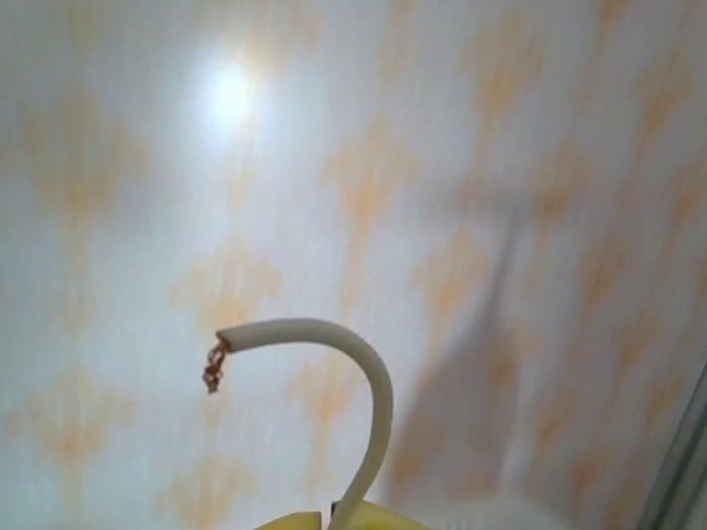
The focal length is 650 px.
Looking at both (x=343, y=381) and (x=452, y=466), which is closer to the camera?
(x=343, y=381)

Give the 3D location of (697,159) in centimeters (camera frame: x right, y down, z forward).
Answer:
(24.9, -7.5, 48.1)

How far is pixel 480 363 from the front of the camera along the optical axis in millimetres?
442

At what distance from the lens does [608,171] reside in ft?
1.428

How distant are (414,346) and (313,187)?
0.132m

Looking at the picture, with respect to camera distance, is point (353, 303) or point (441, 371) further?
point (441, 371)

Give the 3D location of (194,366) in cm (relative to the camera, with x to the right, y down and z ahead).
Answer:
(-8.0, 5.2, 32.5)

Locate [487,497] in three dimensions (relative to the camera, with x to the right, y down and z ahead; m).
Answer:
(0.103, 0.178, 0.493)

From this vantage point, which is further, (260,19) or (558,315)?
(558,315)

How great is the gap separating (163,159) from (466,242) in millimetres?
190

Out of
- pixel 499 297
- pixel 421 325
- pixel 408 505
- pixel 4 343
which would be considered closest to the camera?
pixel 4 343

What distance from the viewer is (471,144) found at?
367 mm

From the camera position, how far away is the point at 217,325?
32.3 centimetres

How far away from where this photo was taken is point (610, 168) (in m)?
0.435

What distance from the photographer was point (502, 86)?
0.363 m

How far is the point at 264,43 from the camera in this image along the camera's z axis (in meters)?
0.285

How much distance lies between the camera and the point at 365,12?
30.4 cm

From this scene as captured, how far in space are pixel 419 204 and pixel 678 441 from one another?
434mm

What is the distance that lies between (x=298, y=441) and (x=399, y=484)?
103 millimetres

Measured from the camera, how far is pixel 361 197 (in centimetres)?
34.1

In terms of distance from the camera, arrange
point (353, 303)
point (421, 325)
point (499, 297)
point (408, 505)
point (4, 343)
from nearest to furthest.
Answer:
1. point (4, 343)
2. point (353, 303)
3. point (421, 325)
4. point (499, 297)
5. point (408, 505)

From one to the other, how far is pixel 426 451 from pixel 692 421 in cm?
32.1

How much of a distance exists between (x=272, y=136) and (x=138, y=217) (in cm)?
7.1
